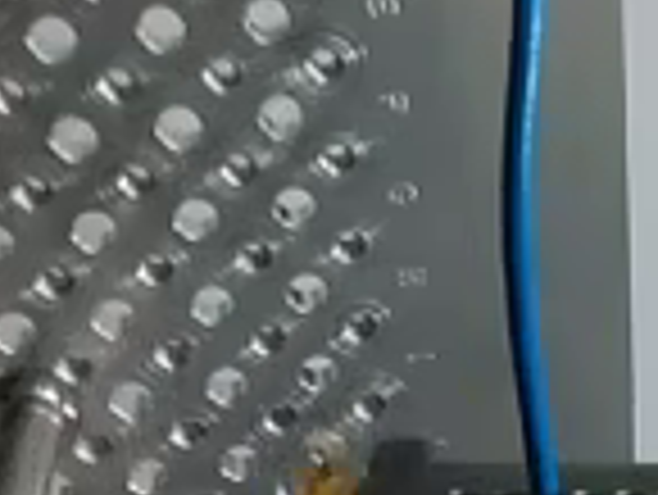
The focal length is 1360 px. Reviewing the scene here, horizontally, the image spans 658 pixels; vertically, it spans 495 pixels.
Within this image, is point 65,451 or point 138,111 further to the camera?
point 65,451

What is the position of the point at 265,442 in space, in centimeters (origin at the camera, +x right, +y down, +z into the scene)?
(-1.4, 4.4, 31.2)

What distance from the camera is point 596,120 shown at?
0.287 m

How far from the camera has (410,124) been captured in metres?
0.286

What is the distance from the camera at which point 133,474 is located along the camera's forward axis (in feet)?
1.033

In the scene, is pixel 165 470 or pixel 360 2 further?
pixel 165 470

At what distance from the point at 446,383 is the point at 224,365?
49 mm

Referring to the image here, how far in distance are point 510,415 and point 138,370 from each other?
83 mm

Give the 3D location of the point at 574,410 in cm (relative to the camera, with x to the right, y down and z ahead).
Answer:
(5.7, 3.8, 31.4)

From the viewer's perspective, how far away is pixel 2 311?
29.7 centimetres

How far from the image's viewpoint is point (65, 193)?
0.944 ft

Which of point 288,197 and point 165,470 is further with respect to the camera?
point 165,470

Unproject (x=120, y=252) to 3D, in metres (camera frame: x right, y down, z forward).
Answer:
(-0.042, 0.001, 0.293)

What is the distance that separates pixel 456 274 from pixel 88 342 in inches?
3.10

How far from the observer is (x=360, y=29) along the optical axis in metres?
0.278

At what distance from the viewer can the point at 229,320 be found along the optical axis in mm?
301

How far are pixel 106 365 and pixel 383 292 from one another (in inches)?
2.38

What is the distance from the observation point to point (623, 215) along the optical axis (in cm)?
29.6

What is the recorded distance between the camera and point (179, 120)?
11.14 inches

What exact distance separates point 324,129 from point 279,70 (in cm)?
1.5

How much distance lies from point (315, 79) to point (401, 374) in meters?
0.070
